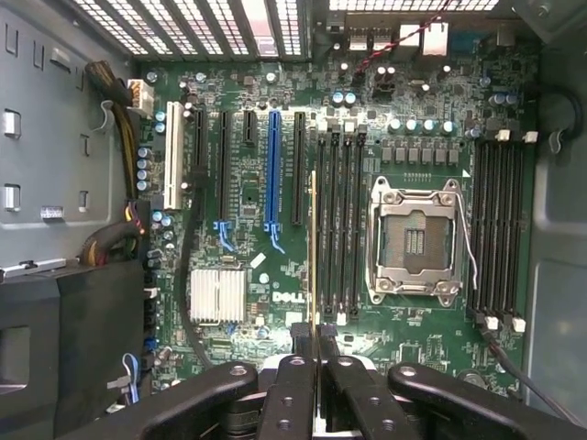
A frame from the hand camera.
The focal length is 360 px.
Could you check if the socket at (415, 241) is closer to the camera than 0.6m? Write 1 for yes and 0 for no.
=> 1
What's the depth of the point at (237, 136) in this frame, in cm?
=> 29.8cm
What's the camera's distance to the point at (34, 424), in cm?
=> 18.5cm
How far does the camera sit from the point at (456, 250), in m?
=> 0.287m
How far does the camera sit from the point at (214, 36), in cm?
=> 25.5cm
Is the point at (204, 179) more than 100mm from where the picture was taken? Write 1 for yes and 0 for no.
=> 1
